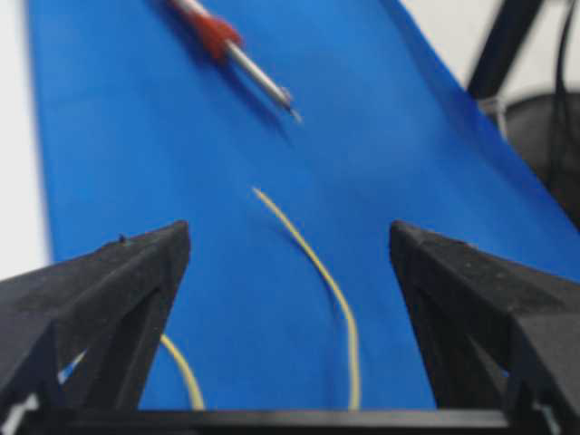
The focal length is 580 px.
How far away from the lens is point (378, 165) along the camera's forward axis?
0.38 metres

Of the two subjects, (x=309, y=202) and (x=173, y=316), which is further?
(x=309, y=202)

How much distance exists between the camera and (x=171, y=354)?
0.961 ft

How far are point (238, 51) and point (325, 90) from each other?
69 mm

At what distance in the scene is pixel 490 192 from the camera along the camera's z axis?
36.4 cm

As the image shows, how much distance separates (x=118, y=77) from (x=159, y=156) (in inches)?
3.34

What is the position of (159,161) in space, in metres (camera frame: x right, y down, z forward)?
(-0.078, -0.034, 0.374)

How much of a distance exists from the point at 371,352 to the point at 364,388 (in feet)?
0.07

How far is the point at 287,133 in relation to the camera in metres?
0.39

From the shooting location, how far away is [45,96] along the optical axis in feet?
1.32

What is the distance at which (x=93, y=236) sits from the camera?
33.5 centimetres

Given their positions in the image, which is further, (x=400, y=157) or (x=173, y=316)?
(x=400, y=157)

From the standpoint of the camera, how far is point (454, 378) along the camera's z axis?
0.391 ft

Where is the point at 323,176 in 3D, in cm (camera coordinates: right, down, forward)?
(2.8, -2.4, 36.9)

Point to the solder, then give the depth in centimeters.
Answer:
(309, 249), 32.9 centimeters

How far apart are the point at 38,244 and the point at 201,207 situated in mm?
95

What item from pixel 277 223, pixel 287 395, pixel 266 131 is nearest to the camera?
pixel 287 395

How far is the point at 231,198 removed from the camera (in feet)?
1.17
